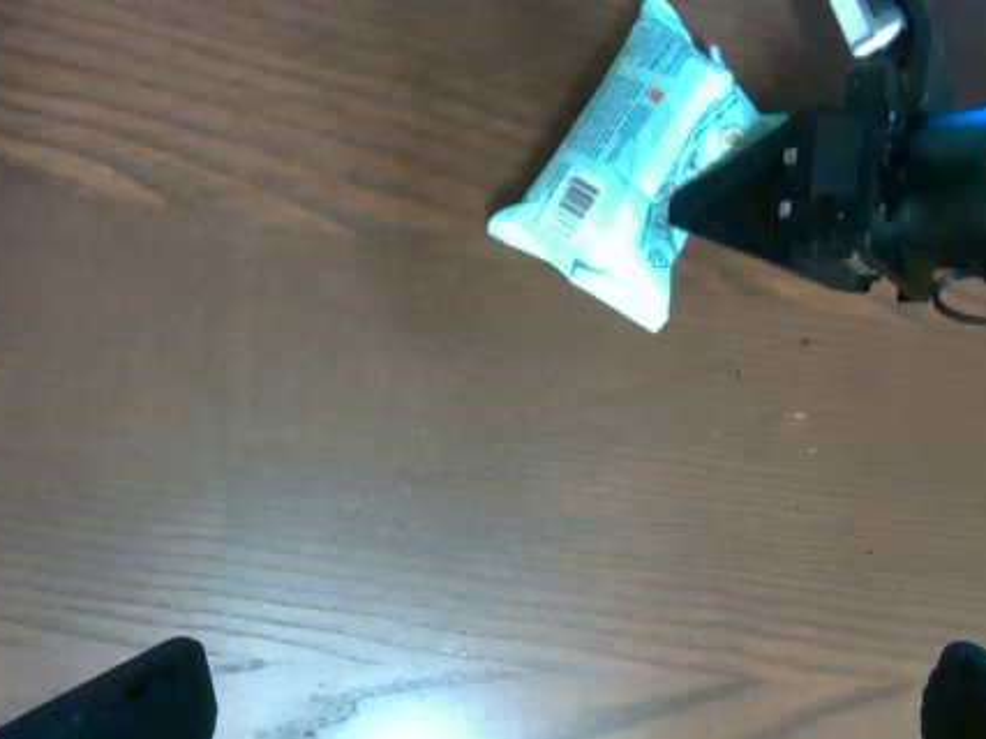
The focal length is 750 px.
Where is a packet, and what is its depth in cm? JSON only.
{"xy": [668, 114], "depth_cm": 31.4}
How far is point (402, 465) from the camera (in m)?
0.323
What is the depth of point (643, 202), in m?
0.311
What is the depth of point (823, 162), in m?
0.261
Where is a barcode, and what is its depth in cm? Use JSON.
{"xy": [583, 192], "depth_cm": 31.1}
